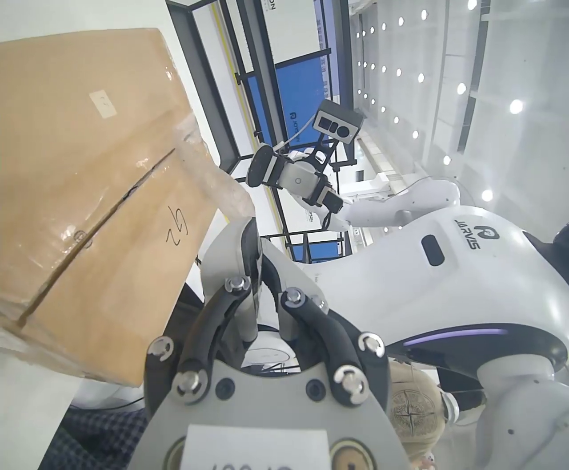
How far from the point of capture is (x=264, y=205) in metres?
3.360

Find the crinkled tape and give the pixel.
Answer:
(222, 188)

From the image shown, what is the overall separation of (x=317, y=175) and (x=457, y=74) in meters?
5.333

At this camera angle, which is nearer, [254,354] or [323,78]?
[254,354]

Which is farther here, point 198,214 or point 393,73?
point 393,73

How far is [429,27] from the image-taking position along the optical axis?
138.66 inches

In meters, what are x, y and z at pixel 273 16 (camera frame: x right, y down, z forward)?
(0.014, -2.401, 2.150)

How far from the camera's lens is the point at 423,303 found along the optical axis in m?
0.323

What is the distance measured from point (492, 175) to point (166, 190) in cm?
534.7

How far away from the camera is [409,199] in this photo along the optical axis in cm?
52.4

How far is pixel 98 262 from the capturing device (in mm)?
155

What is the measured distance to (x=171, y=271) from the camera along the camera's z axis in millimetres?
235

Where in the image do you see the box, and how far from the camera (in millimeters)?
[89,179], 153 millimeters

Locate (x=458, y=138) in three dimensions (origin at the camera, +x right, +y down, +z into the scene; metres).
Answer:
(3.602, -1.936, 3.887)

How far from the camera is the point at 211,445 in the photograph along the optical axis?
45 millimetres

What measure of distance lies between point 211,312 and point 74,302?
0.123 m

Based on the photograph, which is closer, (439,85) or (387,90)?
(439,85)

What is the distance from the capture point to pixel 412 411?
3.273ft

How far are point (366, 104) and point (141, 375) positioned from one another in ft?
23.091
